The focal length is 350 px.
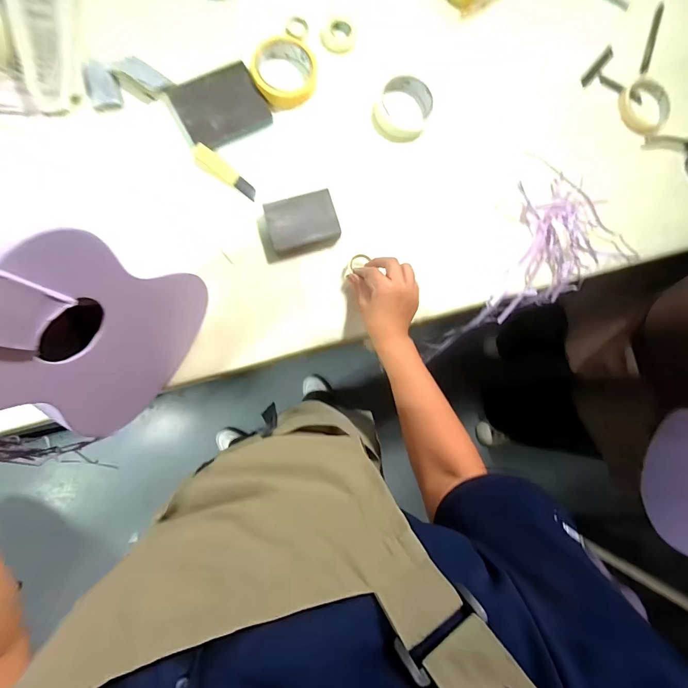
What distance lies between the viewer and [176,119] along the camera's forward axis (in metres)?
0.49

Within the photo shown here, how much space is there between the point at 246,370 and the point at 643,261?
0.65m

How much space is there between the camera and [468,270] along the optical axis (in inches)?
21.78

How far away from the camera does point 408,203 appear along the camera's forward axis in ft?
1.90

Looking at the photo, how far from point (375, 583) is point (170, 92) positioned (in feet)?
2.00

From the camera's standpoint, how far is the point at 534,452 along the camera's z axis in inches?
44.34

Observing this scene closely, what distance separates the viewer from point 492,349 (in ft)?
4.12

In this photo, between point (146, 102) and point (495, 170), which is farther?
point (495, 170)

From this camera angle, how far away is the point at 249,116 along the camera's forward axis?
1.659 feet

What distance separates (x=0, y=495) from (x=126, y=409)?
1019mm

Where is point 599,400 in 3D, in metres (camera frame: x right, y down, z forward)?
(0.561, 0.124, 0.777)

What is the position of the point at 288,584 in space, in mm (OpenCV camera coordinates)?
(-25, 110, 162)

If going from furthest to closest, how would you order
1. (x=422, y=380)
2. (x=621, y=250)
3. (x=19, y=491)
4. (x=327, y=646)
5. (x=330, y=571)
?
(x=19, y=491)
(x=621, y=250)
(x=422, y=380)
(x=330, y=571)
(x=327, y=646)

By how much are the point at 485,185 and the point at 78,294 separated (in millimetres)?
577

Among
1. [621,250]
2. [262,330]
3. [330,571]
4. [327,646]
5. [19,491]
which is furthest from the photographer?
[19,491]

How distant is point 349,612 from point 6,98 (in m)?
0.70

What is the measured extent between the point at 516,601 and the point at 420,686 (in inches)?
2.31

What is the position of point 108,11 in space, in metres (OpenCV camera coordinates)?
(-0.338, -0.476, 0.506)

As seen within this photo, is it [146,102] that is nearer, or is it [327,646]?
[327,646]

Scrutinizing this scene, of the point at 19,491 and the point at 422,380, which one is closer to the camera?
the point at 422,380

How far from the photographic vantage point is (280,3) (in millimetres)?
562

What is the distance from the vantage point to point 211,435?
1.25 meters

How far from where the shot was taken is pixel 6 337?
0.23 meters
